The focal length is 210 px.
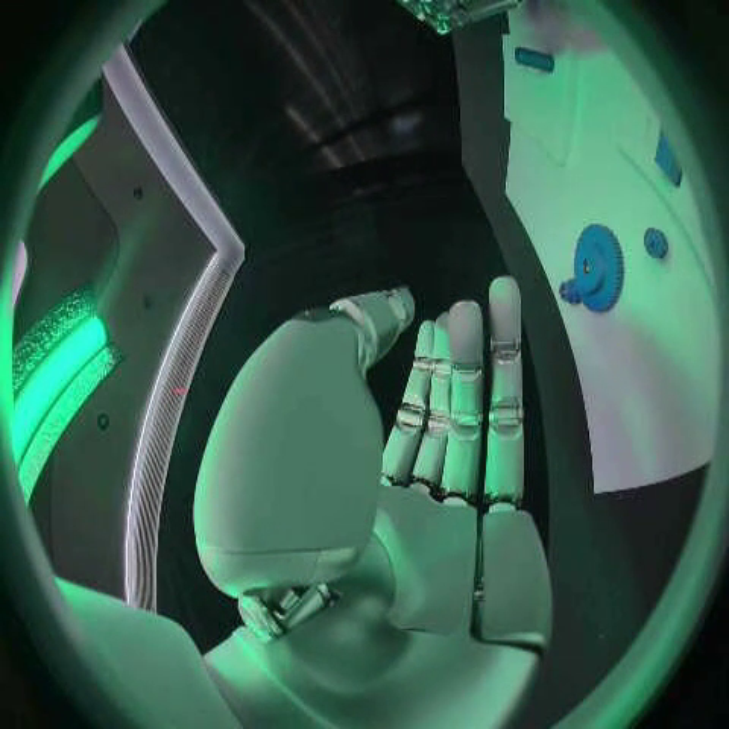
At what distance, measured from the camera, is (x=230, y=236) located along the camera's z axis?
1048 millimetres

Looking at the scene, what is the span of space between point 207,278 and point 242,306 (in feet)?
1.179

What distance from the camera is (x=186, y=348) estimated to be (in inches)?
34.95

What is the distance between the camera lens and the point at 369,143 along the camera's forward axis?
2.247 ft

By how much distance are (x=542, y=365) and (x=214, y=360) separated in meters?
1.213

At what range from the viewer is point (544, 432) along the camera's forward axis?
0.251 m

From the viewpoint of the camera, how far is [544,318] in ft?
0.788

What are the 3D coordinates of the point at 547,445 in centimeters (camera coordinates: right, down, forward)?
(28.0, 10.1, 23.9)

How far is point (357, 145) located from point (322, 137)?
0.163 meters

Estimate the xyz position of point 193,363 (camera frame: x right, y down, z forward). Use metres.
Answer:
(-0.979, -0.005, 0.918)

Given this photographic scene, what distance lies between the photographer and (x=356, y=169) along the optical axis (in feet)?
2.538

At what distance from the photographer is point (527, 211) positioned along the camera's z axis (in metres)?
0.224

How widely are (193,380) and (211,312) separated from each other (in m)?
0.334

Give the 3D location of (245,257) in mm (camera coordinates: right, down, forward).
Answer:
(-779, -550, 1115)

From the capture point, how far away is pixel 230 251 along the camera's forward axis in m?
1.055

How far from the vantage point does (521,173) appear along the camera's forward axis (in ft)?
0.682
